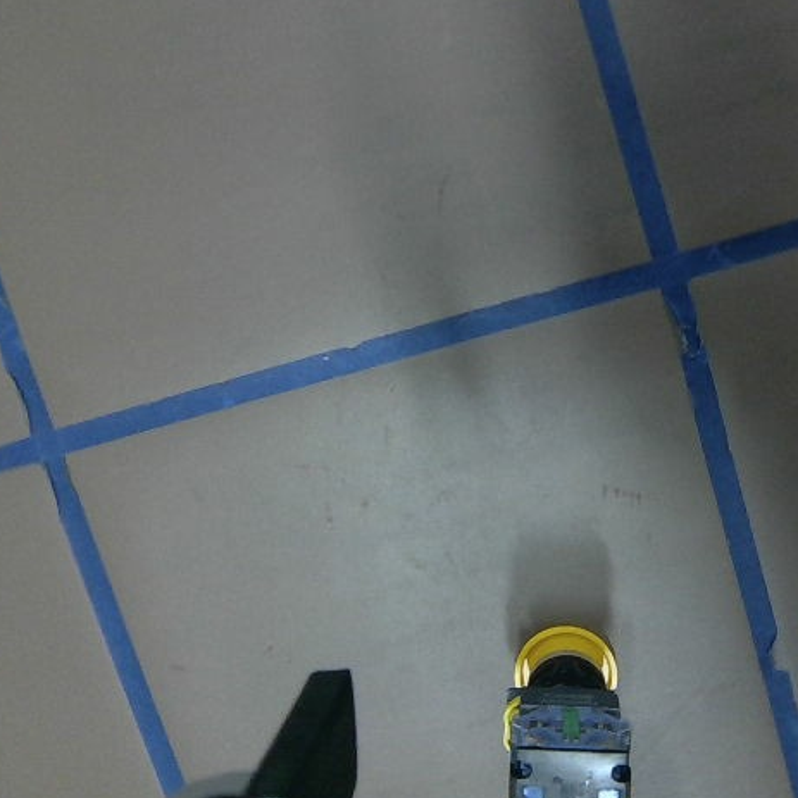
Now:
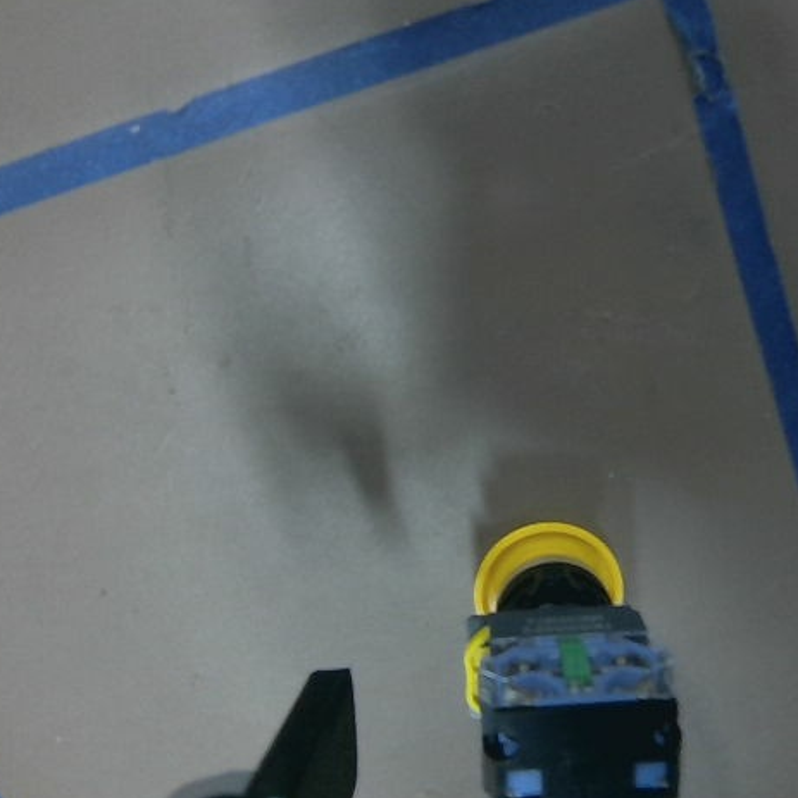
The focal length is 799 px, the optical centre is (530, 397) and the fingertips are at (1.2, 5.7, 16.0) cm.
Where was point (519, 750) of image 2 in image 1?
[531, 774]
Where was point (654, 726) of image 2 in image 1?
[614, 767]
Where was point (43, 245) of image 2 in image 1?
[262, 424]
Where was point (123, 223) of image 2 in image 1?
[312, 414]
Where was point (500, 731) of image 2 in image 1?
[521, 761]
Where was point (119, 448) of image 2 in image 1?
[292, 554]
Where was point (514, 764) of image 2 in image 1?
[527, 782]
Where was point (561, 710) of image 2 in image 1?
[558, 752]
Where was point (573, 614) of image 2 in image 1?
[574, 693]
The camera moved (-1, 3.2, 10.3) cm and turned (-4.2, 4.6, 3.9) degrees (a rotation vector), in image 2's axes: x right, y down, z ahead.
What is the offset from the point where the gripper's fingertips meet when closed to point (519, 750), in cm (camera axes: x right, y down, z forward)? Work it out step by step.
Match in image 1: (531, 774)
Lens distortion: small
With the camera's turn undone = (531, 774) rotated by (4.2, -4.6, -3.9) degrees = (491, 707)
Shift in y = 707 - 750 = -43 px
Pixels from centre = 707 - 397 = 310 px
Depth = (focal length * move down - pixels from centre * move ahead) / shift = (799 * 3.2 - 310 * 10.3) / (-43) = (2556.8 - 3193) / (-43) = -636.2 / (-43) = 14.8 cm
Right of the camera = (x - centre x) * depth / focal length = (519 - 530) * 14.8 / 799 = -0.2 cm
Down from the camera = (y - centre y) * depth / focal length = (750 - 397) * 14.8 / 799 = 6.5 cm
Offset = (right, down, depth) - fingertips = (-0.2, 6.5, 14.8) - (1.2, 5.7, 16.0) = (-1.4, 0.8, -1.2) cm
Would the fingertips close on that exact spot? yes
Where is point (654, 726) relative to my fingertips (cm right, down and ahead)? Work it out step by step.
Match in image 1: (614, 767)
Lens distortion: small
With the camera's turn undone = (614, 767) rotated by (4.2, -4.6, -3.9) degrees = (570, 692)
Shift in x = 570 - 654 = -84 px
Pixels from centre = 570 - 530 = 40 px
Depth = (focal length * move right - pixels from centre * move ahead) / shift = (799 * (-1) - 40 * 10.3) / (-84) = (-799 - 412) / (-84) = -1211 / (-84) = 14.4 cm
Right of the camera = (x - centre x) * depth / focal length = (654 - 530) * 14.4 / 799 = 2.2 cm
Down from the camera = (y - centre y) * depth / focal length = (726 - 397) * 14.4 / 799 = 5.9 cm
Offset = (right, down, depth) - fingertips = (2.2, 5.9, 14.4) - (1.2, 5.7, 16.0) = (1.0, 0.2, -1.6) cm
Would the fingertips close on that exact spot? yes
